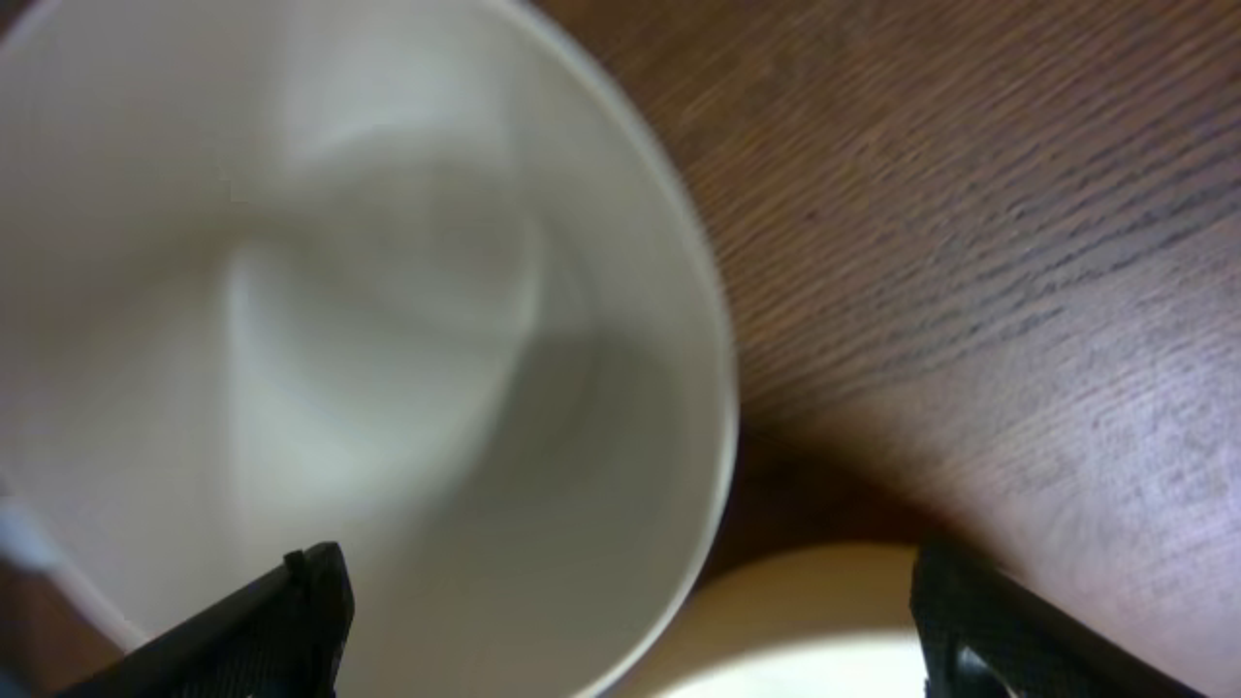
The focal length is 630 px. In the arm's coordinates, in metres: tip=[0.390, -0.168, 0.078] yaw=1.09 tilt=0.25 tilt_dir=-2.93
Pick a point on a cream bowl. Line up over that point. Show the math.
Cream bowl: at (351, 330)
Going straight down, the gripper lands at: (665, 406)
Gap right in the image ~ -0.097 m
Gap up in the image ~ 0.016 m
Image right, in the arm's axes = (cos(yaw), sin(yaw)) = (cos(1.09), sin(1.09)) = (0.462, 0.887)
Image up, in the arm's axes = (-sin(yaw), cos(yaw)) = (-0.887, 0.462)
Move = gap right * image right + gap up * image up = -0.097 * (0.462, 0.887) + 0.016 * (-0.887, 0.462) = (-0.059, -0.079) m
Target = tip + move = (0.390, -0.168) + (-0.059, -0.079) = (0.331, -0.247) m
Distance to move = sqrt((-0.059)**2 + (-0.079)**2) = 0.099 m
Lined up already (within 0.02 m)? 0.099 >= 0.02, so no
